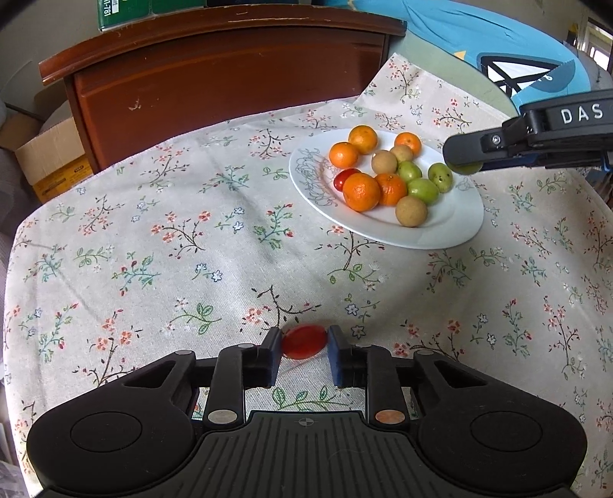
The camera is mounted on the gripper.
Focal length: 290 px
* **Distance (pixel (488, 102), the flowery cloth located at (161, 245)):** 41.6 cm.
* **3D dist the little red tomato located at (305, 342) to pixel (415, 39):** 46.0 cm.
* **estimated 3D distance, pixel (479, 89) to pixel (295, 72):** 25.2 cm.
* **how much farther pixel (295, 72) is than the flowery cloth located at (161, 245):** 11.0 cm.
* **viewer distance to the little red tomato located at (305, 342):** 15.5 cm.
